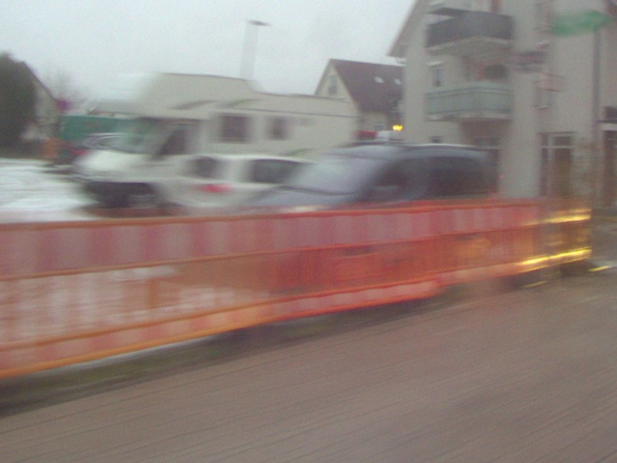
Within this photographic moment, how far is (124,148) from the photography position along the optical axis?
1216cm

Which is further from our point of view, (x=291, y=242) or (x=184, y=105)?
(x=184, y=105)

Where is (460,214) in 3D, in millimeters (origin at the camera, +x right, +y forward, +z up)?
(1793, 7315, 195)

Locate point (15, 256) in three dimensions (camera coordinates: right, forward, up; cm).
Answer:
(-178, 378, -14)

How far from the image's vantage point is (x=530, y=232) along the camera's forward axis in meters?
8.29

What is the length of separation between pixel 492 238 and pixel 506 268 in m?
0.44

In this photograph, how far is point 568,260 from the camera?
29.8 feet

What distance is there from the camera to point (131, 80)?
12.3m

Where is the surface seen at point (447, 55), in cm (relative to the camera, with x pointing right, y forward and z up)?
(619, 2695, 754)

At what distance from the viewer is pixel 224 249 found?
193 inches

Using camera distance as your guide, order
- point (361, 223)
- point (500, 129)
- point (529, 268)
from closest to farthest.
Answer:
point (361, 223), point (529, 268), point (500, 129)

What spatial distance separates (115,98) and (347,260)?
6.94 meters

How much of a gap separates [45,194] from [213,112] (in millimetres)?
4912

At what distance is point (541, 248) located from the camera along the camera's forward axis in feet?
27.1

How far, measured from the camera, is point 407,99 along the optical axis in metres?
29.6

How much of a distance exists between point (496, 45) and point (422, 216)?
20121 mm

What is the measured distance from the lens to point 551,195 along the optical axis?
8.73m

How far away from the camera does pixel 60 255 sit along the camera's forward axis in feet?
13.0

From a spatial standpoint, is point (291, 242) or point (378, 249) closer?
point (291, 242)

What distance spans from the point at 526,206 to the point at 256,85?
703 centimetres

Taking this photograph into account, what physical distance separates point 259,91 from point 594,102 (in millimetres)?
13233

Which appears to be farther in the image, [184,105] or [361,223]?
[184,105]

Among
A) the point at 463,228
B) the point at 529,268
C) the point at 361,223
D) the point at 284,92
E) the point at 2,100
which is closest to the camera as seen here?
the point at 361,223
